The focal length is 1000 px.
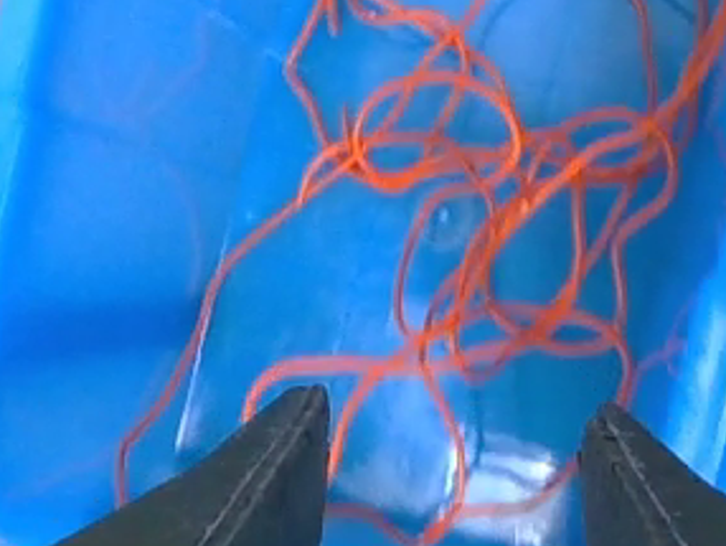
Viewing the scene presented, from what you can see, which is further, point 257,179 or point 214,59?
point 257,179

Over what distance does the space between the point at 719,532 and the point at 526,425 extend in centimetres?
19.3

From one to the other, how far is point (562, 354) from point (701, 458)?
111mm

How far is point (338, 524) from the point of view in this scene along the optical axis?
291mm

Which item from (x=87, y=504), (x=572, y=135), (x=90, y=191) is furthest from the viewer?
(x=572, y=135)

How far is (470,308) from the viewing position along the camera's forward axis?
283 mm

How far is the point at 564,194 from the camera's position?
27.6cm

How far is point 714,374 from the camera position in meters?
0.17

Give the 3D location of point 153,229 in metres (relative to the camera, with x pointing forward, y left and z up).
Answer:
(0.253, 0.051, 0.011)

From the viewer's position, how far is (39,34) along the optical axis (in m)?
0.20

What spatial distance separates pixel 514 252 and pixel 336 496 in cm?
8.9

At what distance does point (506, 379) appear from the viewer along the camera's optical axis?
28.1cm

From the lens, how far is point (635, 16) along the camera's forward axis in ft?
0.89

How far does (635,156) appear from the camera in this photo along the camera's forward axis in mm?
271

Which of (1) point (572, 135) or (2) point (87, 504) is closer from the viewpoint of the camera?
(2) point (87, 504)

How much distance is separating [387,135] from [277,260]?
0.159 feet

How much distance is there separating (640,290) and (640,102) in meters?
0.05

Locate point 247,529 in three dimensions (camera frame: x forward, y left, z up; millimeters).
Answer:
(97, 11, -25)

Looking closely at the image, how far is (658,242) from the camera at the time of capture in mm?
268

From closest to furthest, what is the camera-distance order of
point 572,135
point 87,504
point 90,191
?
point 90,191 < point 87,504 < point 572,135

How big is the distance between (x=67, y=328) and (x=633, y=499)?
0.16 meters

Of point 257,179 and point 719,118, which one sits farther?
point 257,179

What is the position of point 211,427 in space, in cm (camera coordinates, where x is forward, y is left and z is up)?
(30.2, 4.4, -4.6)
